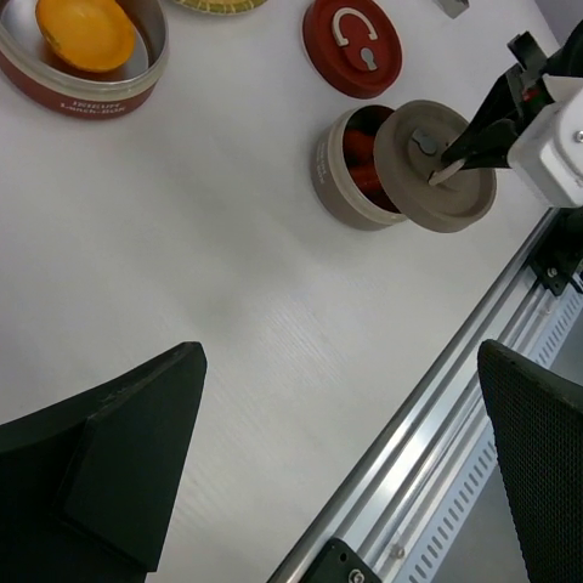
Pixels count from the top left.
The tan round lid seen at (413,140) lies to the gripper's right.
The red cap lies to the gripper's right.
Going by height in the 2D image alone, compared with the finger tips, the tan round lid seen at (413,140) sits higher.
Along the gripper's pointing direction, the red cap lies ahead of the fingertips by 0.439 m.
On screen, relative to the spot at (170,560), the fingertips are higher.
